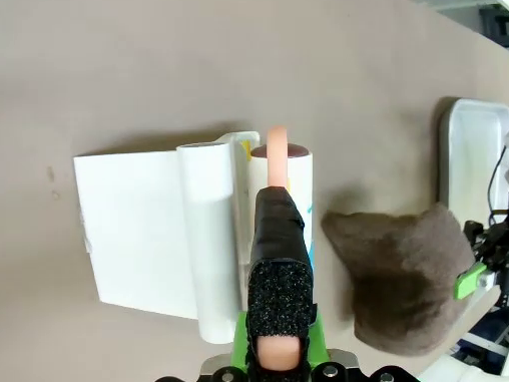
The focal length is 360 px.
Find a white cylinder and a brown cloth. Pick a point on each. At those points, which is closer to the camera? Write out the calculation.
White cylinder: pixel (204, 163), depth: about 16.6 cm
Brown cloth: pixel (405, 262), depth: about 29.2 cm
Comparison: 16.6 < 29.2
Closer to the camera: white cylinder
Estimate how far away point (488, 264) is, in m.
0.281
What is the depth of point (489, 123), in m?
0.531
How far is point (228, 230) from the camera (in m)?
0.177
